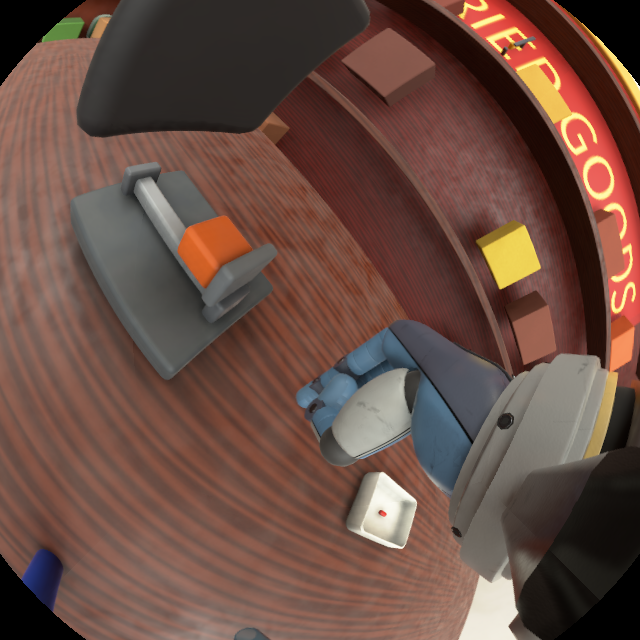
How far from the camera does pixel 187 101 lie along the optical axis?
7.1 cm

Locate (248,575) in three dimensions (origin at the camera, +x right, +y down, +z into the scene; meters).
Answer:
(-0.059, 0.212, 0.109)

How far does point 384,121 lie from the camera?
85.2 centimetres

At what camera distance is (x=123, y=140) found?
16.9 centimetres

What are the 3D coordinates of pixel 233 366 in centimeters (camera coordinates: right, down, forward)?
(-7.6, 4.1, 19.7)

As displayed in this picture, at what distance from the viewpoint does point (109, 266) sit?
0.107 meters

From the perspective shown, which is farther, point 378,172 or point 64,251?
point 378,172

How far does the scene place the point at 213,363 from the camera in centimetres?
18.5

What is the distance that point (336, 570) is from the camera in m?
0.157

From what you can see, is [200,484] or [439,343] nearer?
[439,343]

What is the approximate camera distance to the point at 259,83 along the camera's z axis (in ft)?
0.289

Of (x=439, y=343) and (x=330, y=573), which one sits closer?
(x=439, y=343)

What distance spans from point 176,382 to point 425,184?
4.055 feet

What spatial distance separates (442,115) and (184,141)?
1144 mm

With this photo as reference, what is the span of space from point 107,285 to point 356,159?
49.33 inches

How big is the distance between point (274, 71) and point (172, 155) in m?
0.234

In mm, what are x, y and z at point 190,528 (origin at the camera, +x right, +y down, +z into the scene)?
(-94, 152, 108)

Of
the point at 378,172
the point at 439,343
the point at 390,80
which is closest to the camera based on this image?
the point at 439,343

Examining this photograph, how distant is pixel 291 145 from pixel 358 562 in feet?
5.184

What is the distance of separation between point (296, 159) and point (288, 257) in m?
1.160

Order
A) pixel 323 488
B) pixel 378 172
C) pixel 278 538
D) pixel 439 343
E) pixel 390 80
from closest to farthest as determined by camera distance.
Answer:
pixel 439 343 < pixel 278 538 < pixel 323 488 < pixel 390 80 < pixel 378 172

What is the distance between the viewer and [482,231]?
94.5 centimetres

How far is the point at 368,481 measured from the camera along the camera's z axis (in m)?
0.232
